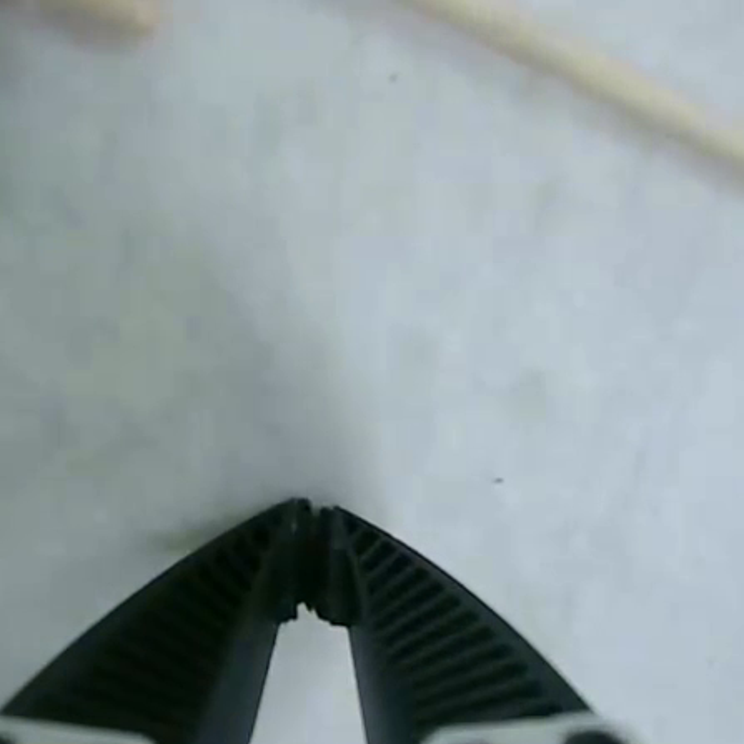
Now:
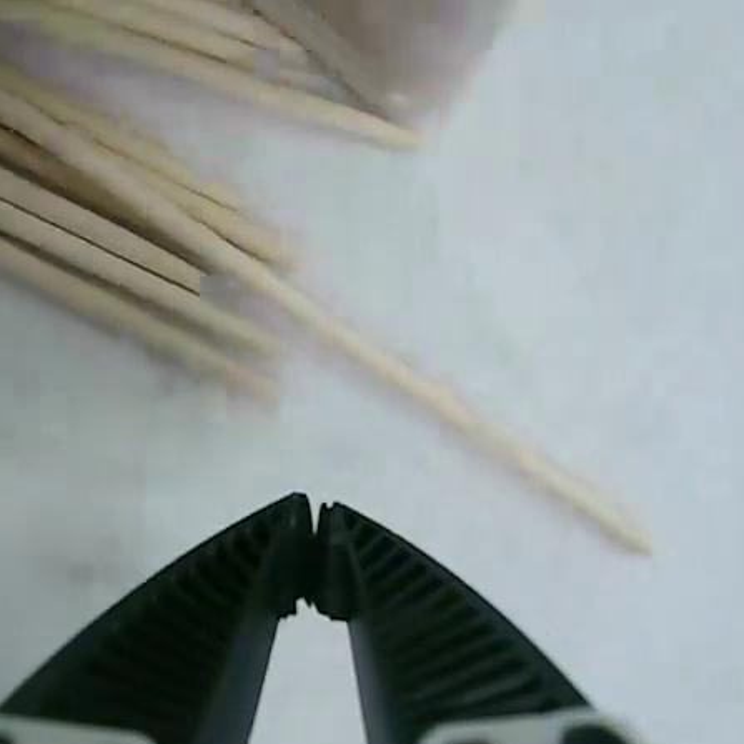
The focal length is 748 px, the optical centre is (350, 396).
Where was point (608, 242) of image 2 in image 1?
out of view
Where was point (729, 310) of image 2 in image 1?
out of view
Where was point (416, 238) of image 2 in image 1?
out of view
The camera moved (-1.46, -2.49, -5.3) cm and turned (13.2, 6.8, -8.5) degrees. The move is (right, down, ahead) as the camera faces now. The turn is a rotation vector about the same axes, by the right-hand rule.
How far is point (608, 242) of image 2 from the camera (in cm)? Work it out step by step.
In image 1: out of view, so can't triangulate
Depth by eye ~ 18.2 cm
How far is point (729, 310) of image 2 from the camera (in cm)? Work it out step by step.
In image 1: out of view, so can't triangulate
Depth by eye ~ 19.0 cm
